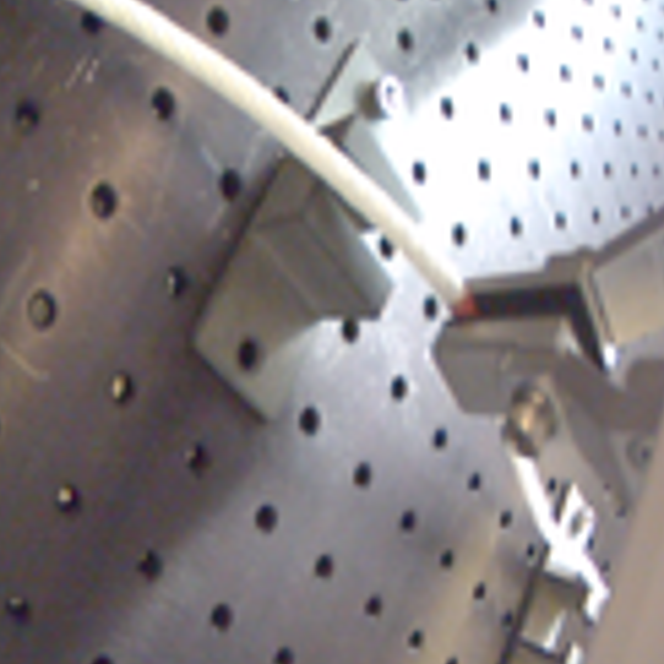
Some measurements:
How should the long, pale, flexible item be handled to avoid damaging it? Grip gently and avoid sharp bends
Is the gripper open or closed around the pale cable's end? Closed
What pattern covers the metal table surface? A grid of round holes
i need the depth for pixel (x=95, y=187) 0.13 meters
